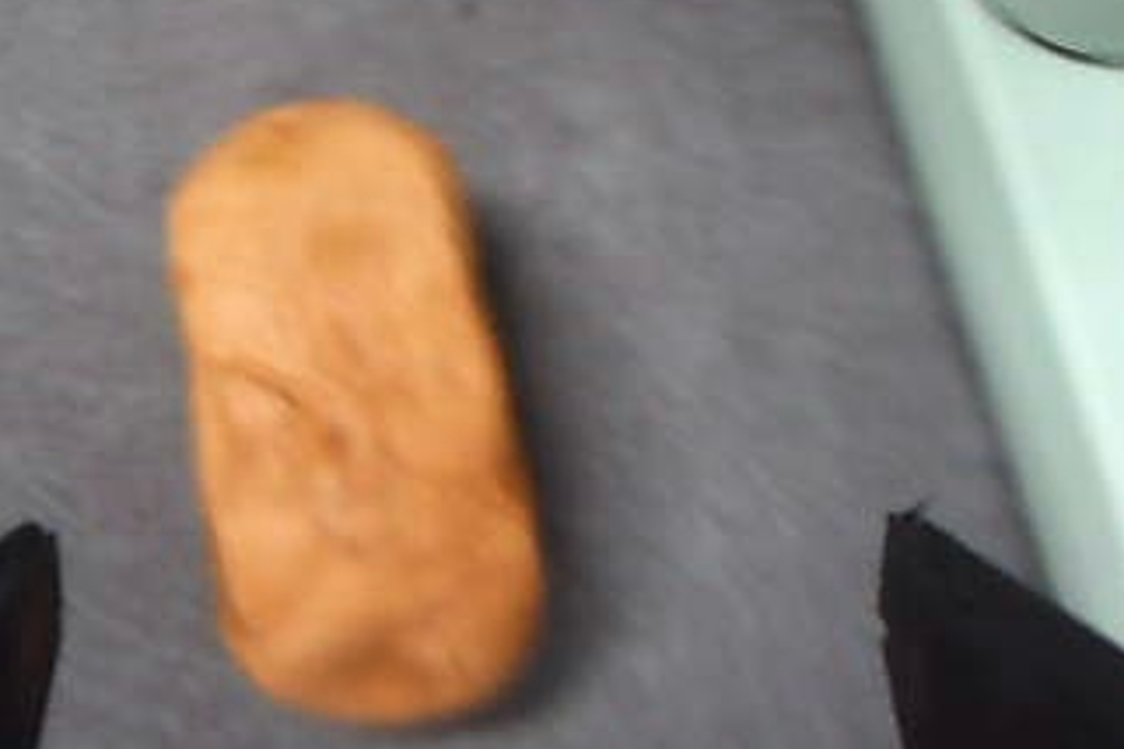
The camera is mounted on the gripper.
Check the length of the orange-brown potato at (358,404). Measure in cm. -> 9.5
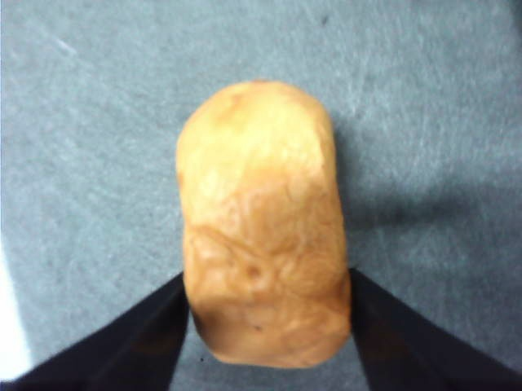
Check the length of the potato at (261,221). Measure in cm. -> 8.1
